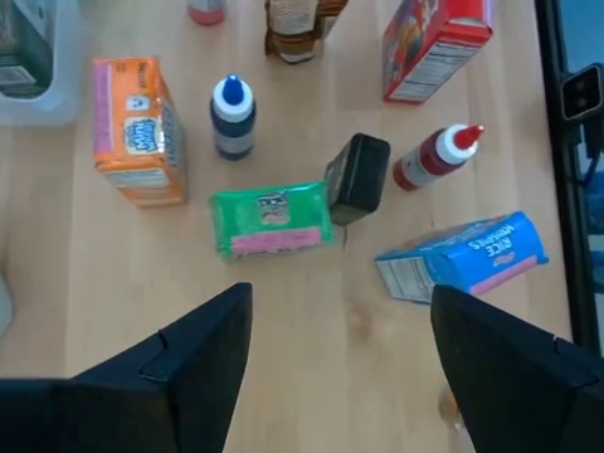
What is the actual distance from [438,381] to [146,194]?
30.4 cm

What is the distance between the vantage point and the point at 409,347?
0.38m

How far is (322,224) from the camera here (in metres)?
0.25

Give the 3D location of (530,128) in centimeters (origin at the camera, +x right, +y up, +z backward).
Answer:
(24.3, 10.4, -43.1)

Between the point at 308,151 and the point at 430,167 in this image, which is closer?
the point at 430,167

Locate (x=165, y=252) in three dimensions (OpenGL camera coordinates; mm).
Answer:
(-118, -22, -352)

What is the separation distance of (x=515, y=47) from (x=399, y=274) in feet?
0.99

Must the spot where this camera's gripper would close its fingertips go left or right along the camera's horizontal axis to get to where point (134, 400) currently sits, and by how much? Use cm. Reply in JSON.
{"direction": "left", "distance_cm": 3.1}

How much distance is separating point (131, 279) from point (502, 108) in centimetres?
40.4

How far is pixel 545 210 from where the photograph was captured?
16.55 inches

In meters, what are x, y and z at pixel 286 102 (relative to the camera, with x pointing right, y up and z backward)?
(-0.015, 0.118, -0.390)

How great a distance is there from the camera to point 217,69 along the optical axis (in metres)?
0.38

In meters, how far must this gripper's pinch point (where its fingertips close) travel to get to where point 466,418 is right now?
0.04

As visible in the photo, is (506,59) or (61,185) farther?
(506,59)

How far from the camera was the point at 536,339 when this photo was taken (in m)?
0.07

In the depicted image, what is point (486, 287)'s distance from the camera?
0.853ft

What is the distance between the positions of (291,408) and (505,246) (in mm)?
221

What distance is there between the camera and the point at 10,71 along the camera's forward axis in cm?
30.1

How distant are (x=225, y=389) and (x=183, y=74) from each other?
13.96 inches

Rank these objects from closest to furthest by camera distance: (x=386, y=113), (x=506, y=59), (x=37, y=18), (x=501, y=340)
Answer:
1. (x=501, y=340)
2. (x=37, y=18)
3. (x=386, y=113)
4. (x=506, y=59)

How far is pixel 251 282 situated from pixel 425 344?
0.567 ft

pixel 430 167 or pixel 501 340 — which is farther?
pixel 430 167

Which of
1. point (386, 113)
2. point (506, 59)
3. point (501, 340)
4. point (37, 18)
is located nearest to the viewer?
point (501, 340)

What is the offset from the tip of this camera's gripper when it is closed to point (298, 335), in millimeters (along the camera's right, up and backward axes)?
(-13, -76, -251)

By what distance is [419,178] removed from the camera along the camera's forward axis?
359 millimetres

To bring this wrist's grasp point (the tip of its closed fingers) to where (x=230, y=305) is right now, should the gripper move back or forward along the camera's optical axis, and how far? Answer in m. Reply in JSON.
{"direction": "back", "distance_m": 0.020}

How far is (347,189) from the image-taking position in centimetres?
30.0
